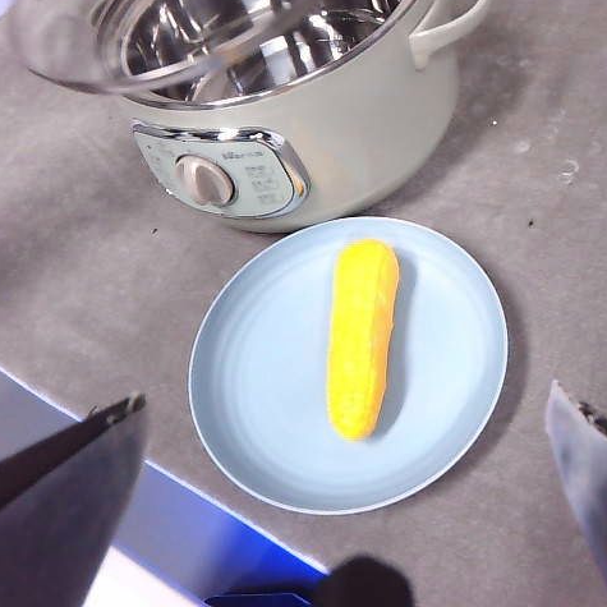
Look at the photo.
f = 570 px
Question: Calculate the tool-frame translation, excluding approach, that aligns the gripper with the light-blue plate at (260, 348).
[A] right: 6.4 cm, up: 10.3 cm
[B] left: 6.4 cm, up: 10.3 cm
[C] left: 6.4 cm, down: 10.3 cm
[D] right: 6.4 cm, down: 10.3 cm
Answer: [C] left: 6.4 cm, down: 10.3 cm

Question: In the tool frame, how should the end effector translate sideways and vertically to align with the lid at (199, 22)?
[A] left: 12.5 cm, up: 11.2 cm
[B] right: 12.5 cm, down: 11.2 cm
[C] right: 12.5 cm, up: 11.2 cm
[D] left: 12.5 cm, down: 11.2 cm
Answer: [A] left: 12.5 cm, up: 11.2 cm

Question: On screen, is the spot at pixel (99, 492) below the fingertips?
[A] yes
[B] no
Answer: [A] yes

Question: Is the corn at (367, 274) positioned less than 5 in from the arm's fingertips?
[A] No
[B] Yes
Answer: [A] No

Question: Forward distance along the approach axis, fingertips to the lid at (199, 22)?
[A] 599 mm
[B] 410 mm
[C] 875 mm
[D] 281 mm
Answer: [B] 410 mm

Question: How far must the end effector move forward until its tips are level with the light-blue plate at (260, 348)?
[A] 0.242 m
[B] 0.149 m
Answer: [A] 0.242 m

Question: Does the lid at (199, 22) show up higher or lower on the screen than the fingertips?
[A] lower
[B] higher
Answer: [B] higher

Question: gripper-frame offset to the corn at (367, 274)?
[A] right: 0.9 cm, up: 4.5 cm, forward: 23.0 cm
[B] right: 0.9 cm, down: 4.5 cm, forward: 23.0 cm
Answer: [B] right: 0.9 cm, down: 4.5 cm, forward: 23.0 cm

